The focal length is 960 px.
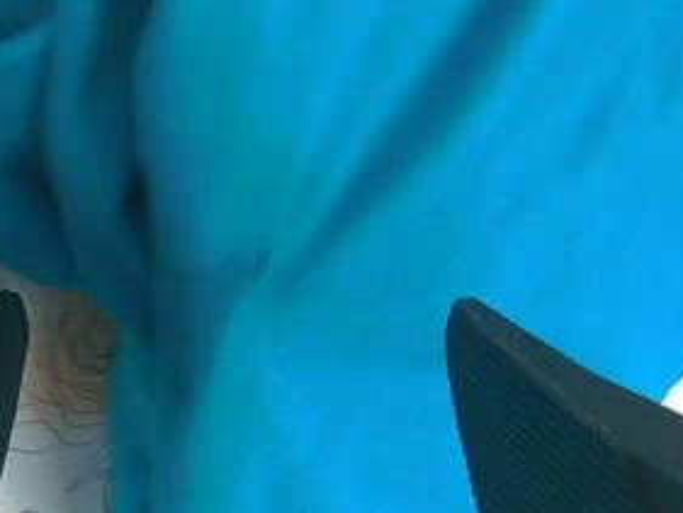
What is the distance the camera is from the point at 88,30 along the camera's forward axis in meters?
0.12

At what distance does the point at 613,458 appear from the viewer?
0.287 ft

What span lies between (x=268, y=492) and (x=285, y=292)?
0.04m

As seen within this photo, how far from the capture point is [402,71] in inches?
6.71

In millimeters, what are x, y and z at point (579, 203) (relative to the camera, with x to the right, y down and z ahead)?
(57, -13, 239)

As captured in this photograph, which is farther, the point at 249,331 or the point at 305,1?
the point at 249,331

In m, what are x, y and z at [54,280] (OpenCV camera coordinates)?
(-0.044, 0.004, 0.144)

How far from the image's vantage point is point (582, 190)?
0.24 metres

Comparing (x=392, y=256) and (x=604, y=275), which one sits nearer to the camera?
(x=392, y=256)

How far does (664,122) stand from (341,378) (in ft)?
0.40

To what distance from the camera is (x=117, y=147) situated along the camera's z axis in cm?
12.9

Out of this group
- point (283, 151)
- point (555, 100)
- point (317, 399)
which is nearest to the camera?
point (283, 151)

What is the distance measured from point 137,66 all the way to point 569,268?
152 mm

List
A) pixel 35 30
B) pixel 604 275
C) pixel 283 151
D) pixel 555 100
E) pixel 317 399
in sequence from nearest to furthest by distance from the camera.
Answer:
pixel 35 30 → pixel 283 151 → pixel 317 399 → pixel 555 100 → pixel 604 275

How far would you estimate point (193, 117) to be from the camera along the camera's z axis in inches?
5.02

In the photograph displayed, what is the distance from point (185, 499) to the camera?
158 millimetres

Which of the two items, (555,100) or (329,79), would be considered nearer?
(329,79)

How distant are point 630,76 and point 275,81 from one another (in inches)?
5.06

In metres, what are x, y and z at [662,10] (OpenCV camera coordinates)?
(0.075, -0.058, 0.229)

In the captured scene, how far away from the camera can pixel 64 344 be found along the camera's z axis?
0.16m

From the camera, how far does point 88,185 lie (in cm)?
12.9

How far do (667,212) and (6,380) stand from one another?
0.20m

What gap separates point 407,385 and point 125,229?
0.300 feet
